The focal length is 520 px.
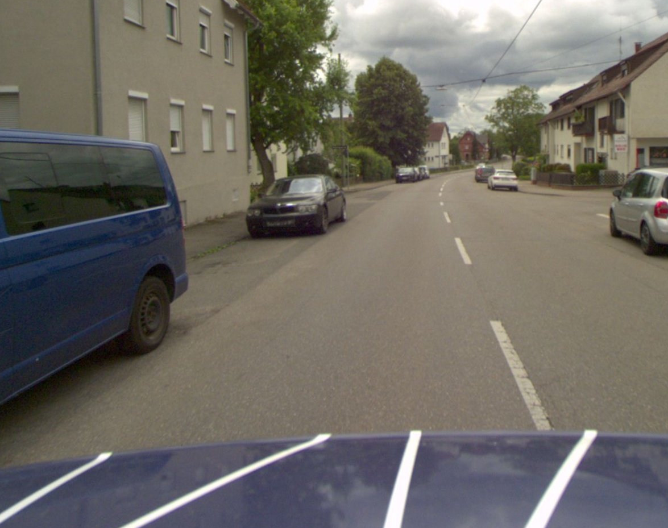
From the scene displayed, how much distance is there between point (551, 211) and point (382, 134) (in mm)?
46582

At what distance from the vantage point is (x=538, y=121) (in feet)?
226

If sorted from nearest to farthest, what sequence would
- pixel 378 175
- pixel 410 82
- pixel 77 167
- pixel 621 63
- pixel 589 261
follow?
pixel 77 167 → pixel 589 261 → pixel 621 63 → pixel 378 175 → pixel 410 82

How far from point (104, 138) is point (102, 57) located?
5.52 feet

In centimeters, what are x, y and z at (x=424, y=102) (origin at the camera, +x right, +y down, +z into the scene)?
(1204, -2102, 6453)

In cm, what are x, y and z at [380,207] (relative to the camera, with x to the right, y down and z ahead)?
(204, -238, 2142)

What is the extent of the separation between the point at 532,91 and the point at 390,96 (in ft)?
70.6

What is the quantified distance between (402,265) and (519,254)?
244cm

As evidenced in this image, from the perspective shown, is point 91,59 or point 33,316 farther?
point 91,59

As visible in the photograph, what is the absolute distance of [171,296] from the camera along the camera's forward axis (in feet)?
18.3

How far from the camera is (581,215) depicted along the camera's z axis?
56.3ft

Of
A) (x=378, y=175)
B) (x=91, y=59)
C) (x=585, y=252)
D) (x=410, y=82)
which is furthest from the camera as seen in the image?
(x=410, y=82)

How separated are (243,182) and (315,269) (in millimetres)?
10776

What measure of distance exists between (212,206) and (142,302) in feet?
39.0

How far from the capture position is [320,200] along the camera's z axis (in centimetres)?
1301

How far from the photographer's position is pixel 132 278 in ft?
15.6

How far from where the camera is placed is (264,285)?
822 cm

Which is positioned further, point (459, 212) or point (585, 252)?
point (459, 212)

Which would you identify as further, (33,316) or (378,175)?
(378,175)

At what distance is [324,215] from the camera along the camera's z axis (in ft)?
43.1

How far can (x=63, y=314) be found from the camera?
3963mm

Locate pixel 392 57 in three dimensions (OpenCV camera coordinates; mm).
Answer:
(7957, -27289, 65138)

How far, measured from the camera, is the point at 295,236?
14.0 meters
